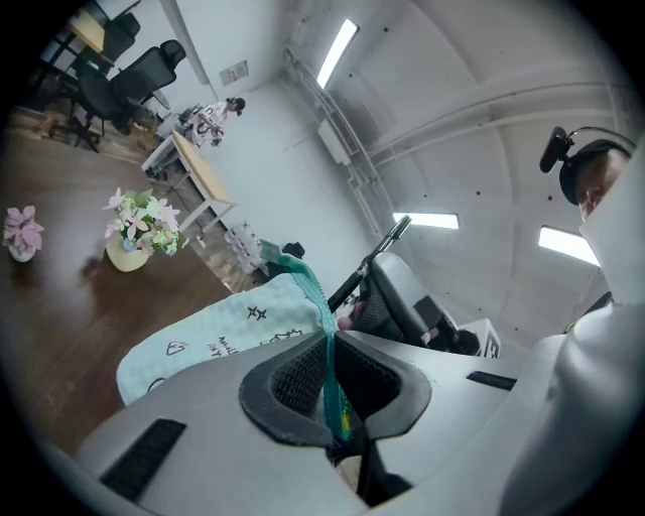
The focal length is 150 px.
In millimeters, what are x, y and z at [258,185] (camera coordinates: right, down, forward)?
(-1491, -1532, 2955)

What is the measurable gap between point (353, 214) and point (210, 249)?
10.409 feet

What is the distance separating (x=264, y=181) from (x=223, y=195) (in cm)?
164.7

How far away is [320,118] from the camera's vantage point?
2.871 meters

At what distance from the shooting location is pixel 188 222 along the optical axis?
1.249 metres

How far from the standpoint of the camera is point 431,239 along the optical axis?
10.882 ft

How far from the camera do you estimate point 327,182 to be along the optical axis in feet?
11.104

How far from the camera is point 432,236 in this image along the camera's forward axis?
3.225m

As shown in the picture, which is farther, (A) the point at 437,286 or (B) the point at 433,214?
(A) the point at 437,286

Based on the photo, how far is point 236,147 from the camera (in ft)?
8.422

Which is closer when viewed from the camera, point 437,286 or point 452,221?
point 452,221

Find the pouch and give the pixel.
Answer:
(218, 338)

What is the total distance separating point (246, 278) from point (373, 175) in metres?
3.076

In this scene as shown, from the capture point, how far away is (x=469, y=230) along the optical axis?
223.9cm

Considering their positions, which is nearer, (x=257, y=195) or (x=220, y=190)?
(x=220, y=190)

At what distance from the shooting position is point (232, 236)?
2791mm

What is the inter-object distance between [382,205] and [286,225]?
2438 mm

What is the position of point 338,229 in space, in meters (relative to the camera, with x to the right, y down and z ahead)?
(0.259, -0.685, 3.735)
